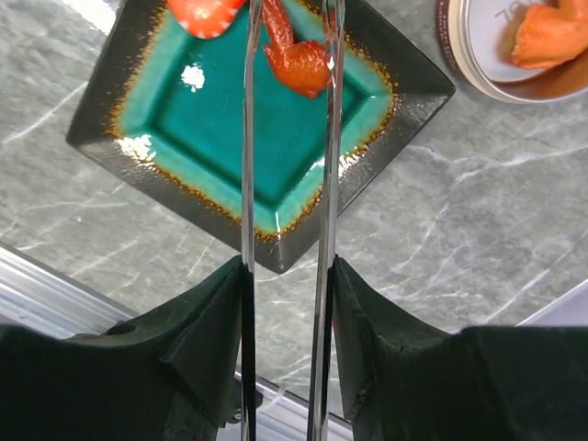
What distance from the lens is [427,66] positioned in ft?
0.779

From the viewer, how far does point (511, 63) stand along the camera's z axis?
0.246m

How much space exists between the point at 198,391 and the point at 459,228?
0.300 metres

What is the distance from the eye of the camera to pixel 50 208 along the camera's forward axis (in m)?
0.329

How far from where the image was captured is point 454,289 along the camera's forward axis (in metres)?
0.362

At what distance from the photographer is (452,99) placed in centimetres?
27.3

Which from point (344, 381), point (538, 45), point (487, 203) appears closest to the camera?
point (344, 381)

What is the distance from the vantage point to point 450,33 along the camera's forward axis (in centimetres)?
21.4

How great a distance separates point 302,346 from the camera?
409 millimetres

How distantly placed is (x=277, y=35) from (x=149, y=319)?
0.689ft

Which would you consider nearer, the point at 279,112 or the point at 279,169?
the point at 279,112

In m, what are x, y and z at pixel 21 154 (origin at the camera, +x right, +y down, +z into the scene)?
(-0.238, -0.054, 0.304)

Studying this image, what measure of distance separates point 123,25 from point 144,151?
0.291ft

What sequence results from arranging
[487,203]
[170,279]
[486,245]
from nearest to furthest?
[487,203] → [486,245] → [170,279]

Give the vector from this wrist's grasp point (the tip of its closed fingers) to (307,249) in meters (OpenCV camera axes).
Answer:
(0.011, 0.008, 0.161)

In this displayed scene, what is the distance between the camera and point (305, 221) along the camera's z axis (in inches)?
11.96

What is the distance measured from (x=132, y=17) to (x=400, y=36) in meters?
0.174

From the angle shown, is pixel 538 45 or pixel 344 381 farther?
pixel 538 45

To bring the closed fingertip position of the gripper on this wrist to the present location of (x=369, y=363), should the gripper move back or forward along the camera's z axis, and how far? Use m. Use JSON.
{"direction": "back", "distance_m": 0.086}

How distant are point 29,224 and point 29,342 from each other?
1.245 ft

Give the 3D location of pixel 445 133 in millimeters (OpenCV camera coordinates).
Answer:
(114, -67, 285)

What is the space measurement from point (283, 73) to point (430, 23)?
0.107 meters

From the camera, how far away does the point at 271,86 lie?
0.261 m

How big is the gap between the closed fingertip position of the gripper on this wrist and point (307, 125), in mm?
154

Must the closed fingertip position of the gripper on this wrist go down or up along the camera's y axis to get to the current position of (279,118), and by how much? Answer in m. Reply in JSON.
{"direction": "up", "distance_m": 0.094}

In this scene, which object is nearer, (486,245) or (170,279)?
(486,245)

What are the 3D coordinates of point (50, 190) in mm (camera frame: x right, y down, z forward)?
(-224, -25, 321)
